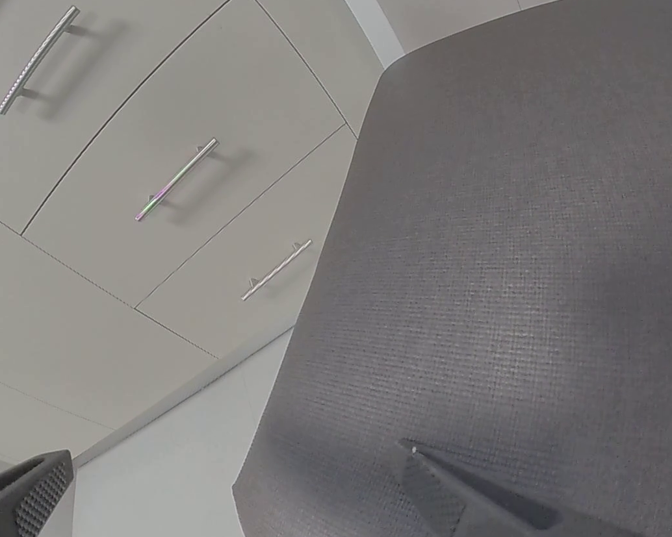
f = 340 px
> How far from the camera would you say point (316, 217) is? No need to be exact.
I'd say 54 centimeters.
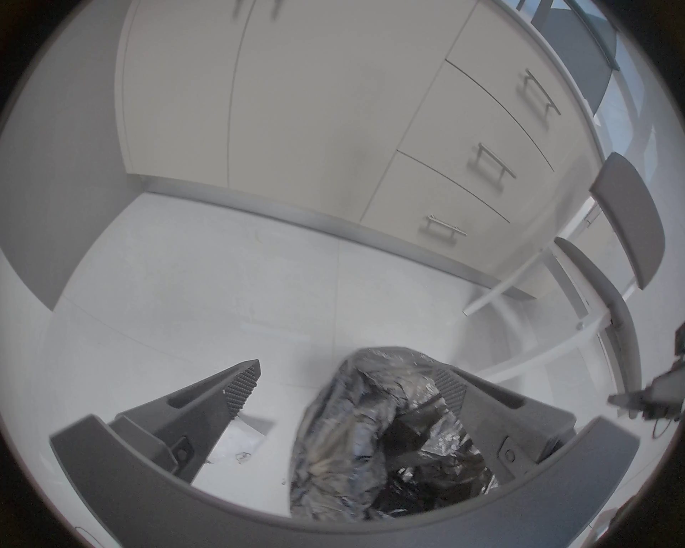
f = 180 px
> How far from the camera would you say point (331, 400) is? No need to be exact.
I'd say 14 centimeters.
